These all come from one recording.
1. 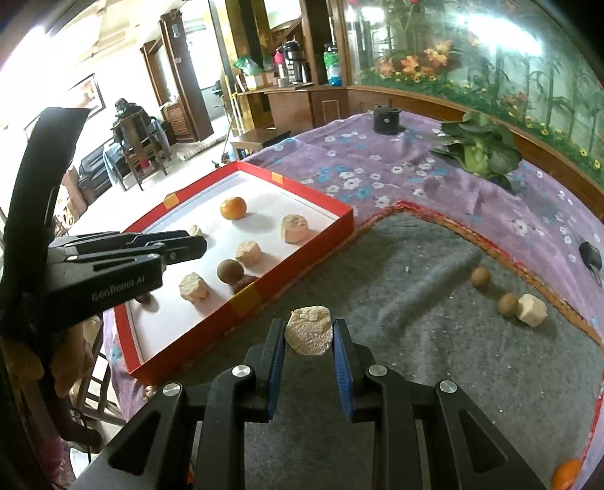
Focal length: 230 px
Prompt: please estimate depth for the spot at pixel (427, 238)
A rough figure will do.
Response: 0.2 meters

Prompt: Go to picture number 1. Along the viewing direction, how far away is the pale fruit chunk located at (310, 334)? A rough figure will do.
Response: 0.1 meters

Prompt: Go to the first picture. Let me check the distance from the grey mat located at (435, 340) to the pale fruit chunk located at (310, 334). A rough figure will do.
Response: 0.1 meters

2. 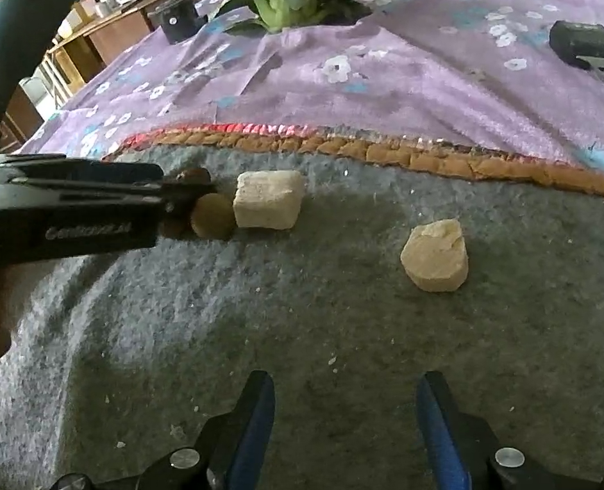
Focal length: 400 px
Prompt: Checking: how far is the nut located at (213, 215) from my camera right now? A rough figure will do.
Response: 0.2 meters

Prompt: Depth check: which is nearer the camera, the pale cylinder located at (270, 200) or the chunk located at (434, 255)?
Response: The chunk

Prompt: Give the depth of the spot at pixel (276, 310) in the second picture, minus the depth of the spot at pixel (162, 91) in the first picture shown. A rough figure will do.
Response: -2.6 meters

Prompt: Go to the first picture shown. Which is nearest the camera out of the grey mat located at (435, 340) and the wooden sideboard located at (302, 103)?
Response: The grey mat

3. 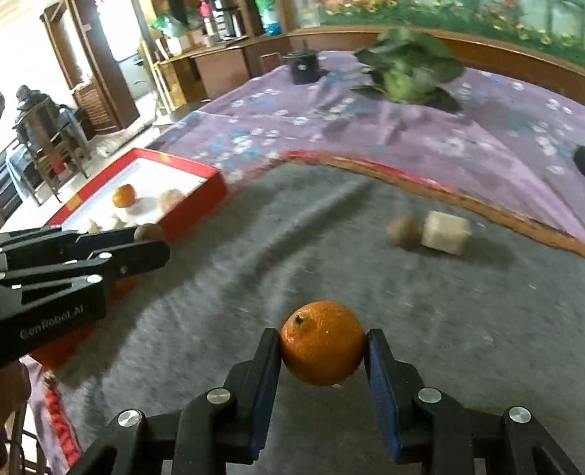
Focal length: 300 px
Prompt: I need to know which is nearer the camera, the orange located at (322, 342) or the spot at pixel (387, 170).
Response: The orange located at (322, 342)

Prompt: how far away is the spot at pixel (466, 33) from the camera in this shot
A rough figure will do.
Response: 0.9 meters

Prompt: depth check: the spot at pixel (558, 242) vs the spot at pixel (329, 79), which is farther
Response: The spot at pixel (329, 79)

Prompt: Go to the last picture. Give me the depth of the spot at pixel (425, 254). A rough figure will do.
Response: 0.2 meters

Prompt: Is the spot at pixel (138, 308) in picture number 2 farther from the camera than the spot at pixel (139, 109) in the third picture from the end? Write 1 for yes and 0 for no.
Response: 0

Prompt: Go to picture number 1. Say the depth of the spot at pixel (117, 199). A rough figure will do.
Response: 2.4 meters

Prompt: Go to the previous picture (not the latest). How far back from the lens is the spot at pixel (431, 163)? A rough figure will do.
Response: 0.2 meters

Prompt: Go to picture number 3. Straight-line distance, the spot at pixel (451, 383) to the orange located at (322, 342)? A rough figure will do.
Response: 0.1 meters

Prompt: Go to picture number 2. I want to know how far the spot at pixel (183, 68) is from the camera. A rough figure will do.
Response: 0.4 meters

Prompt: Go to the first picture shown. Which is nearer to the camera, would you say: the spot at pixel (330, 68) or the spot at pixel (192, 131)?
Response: The spot at pixel (330, 68)

